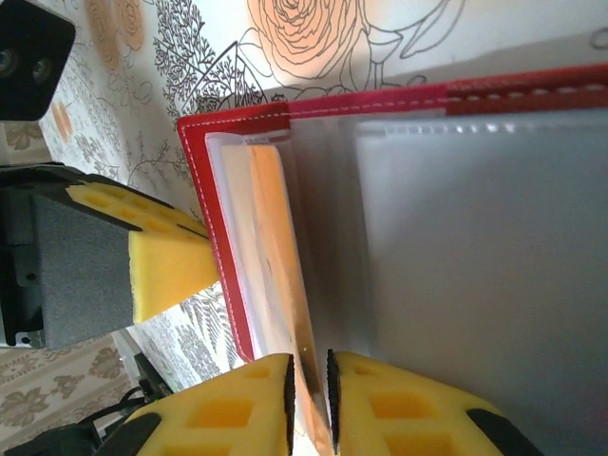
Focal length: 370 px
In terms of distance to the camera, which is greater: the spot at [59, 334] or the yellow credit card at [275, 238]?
spot at [59, 334]

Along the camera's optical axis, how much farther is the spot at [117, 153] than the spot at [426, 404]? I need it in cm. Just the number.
16.7

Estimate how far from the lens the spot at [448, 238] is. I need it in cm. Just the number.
6.8

